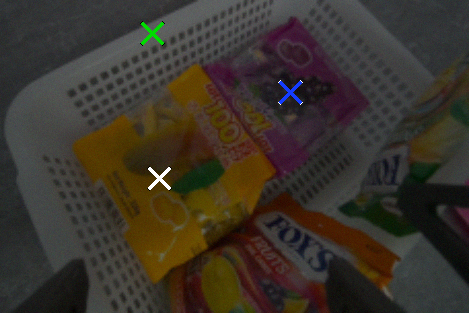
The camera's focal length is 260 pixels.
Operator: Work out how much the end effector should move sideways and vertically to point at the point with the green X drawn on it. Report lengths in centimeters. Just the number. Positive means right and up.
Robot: [-4.8, 5.4]
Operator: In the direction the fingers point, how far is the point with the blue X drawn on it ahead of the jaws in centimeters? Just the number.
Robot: 19.7
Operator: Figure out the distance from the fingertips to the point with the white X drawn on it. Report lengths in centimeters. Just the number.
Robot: 13.3
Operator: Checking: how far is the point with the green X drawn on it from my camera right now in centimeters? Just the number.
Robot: 23.8
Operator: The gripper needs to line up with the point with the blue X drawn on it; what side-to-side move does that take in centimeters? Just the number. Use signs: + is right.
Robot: 9.3
